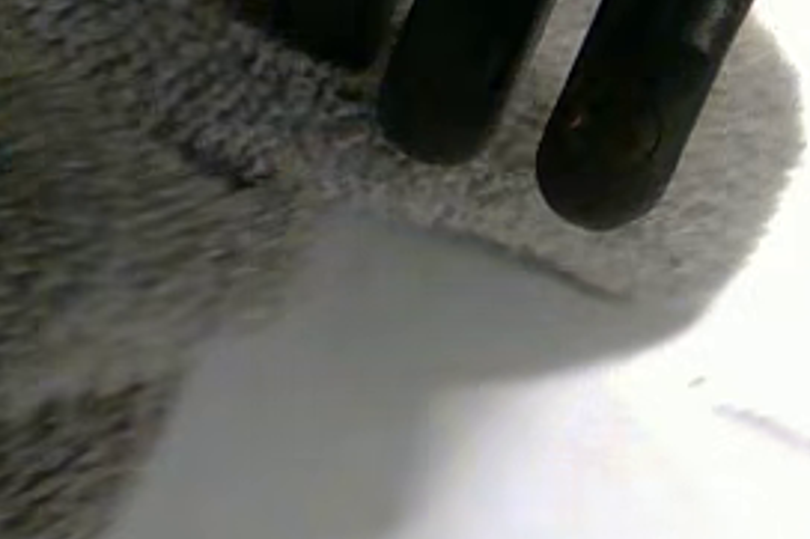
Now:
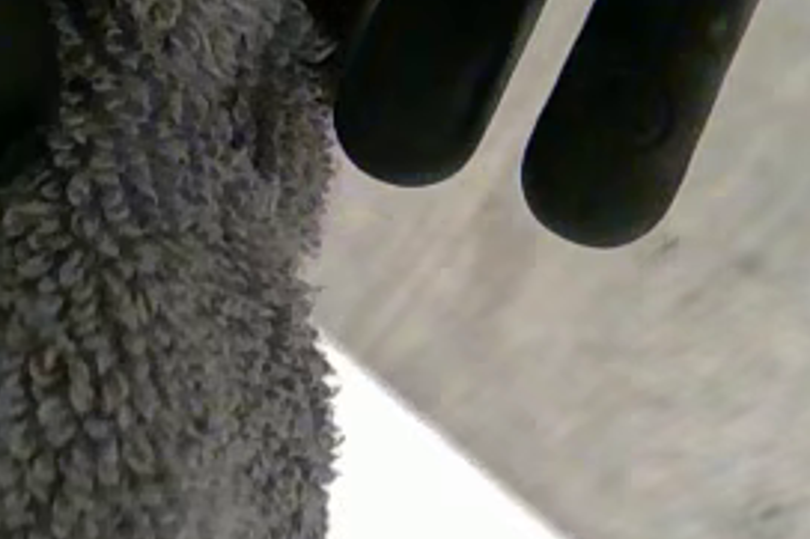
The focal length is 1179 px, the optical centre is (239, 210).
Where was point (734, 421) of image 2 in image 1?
out of view
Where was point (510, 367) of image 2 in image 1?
out of view
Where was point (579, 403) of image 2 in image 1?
out of view
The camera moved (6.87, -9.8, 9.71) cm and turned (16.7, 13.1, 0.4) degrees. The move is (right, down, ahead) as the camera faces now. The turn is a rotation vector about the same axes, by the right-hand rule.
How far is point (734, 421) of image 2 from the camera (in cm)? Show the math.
In image 1: out of view, so can't triangulate
Depth by eye ≈ 56.4 cm
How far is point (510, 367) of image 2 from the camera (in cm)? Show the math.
In image 1: out of view, so can't triangulate
Depth by eye ≈ 61.7 cm
